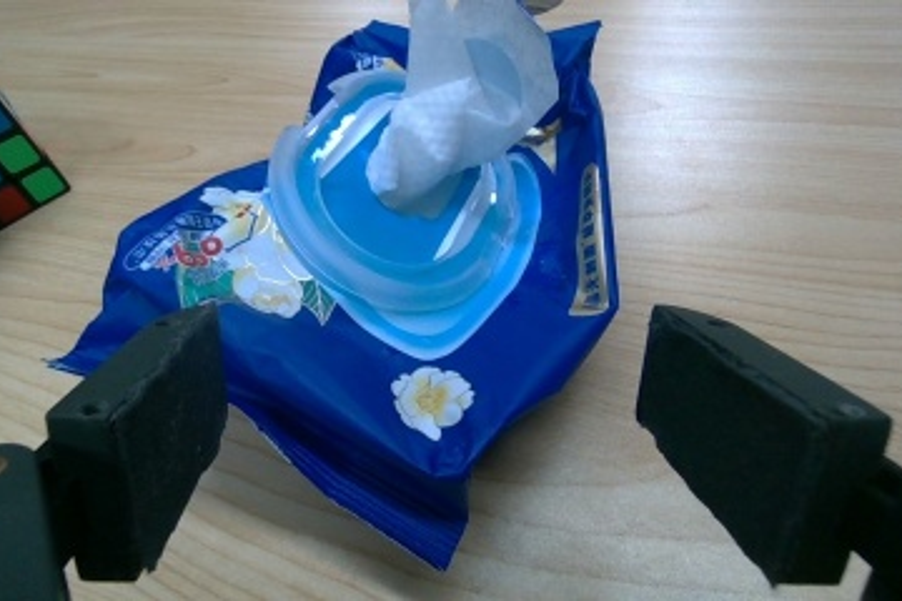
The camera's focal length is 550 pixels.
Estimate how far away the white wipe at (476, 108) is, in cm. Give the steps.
Real size ≈ 4.1 cm
Edges: (405, 91), (537, 123)
Size in pixels = √((537 − 405)² + (123 − 91)²) = 136 px
Depth = focal length × real size / size in pixels = 550 × 4.1 / 136 = 16.6 cm
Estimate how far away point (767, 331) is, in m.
0.168
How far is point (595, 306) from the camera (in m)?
0.154
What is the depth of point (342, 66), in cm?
22.6
